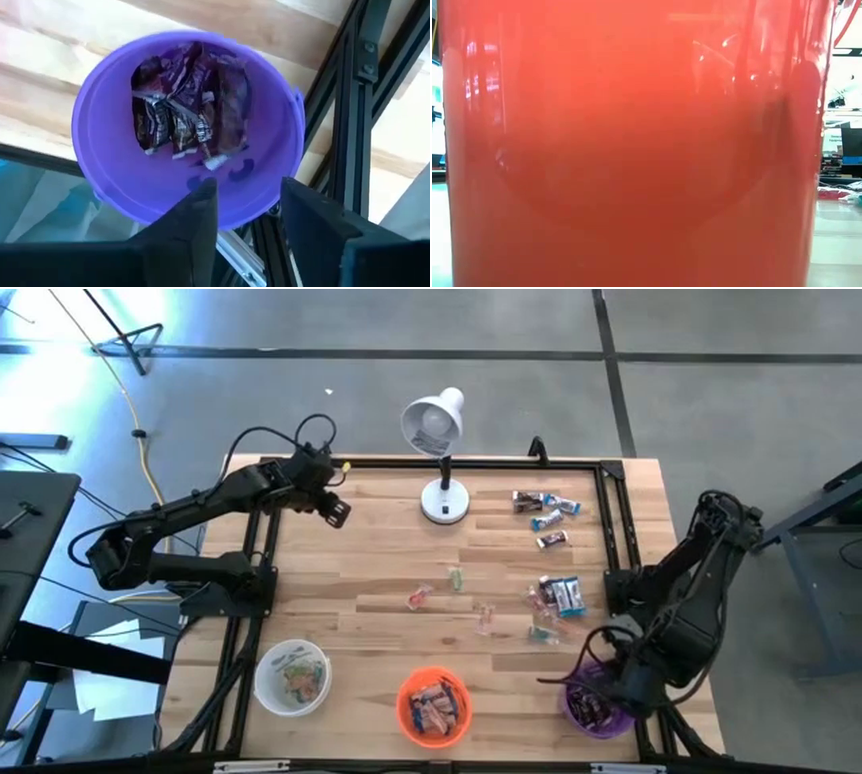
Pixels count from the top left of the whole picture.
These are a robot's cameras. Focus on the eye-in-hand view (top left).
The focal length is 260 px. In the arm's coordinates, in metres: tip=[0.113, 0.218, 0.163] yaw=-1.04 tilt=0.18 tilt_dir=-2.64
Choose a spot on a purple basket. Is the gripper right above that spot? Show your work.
Purple basket: pixel (105, 104)
Where the gripper would land: (240, 72)
Offset right in the image ≈ -0.096 m
Offset up in the image ≈ 0.005 m, after correcting for the viewing angle (in raw pixels, the point is below the landing spot)
Image right, in the arm's axes = (cos(yaw), sin(yaw)) = (cos(-1.04), sin(-1.04)) = (0.506, -0.862)
Image up, in the arm's axes = (-sin(yaw), cos(yaw)) = (0.862, 0.506)
Move = offset right × image right + offset up × image up = -0.096 × (0.506, -0.862) + 0.005 × (0.862, 0.506) = (-0.044, 0.085) m
Goal = tip + move = (0.113, 0.218) + (-0.044, 0.085) = (0.069, 0.303) m
Distance to move = √((-0.044)² + 0.085²) = 0.096 m
Lined up (within 0.02 m)? 0.096 ≥ 0.02, so no
